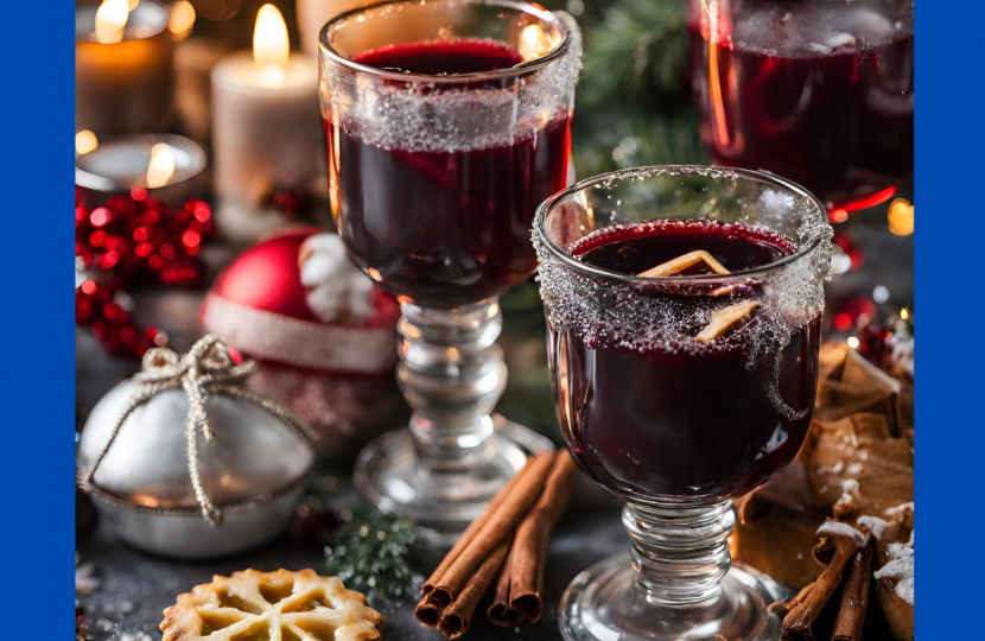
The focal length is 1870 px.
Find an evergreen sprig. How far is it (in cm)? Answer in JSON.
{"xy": [373, 554], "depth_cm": 56.3}
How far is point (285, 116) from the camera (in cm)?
72.7
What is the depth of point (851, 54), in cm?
57.3
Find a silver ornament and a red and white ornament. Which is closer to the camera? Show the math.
Silver ornament: pixel (164, 477), depth ≈ 55.4 cm
Red and white ornament: pixel (312, 334), depth ≈ 61.0 cm
Compare the depths: 55.4 < 61.0
Answer: silver ornament
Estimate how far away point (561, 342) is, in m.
0.508
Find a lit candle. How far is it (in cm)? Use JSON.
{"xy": [139, 167], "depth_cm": 74.1}
